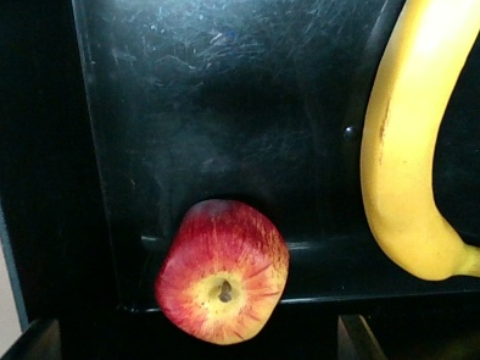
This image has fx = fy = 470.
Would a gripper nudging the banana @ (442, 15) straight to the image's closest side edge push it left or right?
Right.
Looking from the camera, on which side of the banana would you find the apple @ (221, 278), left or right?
Left.
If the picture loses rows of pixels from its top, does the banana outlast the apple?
No.
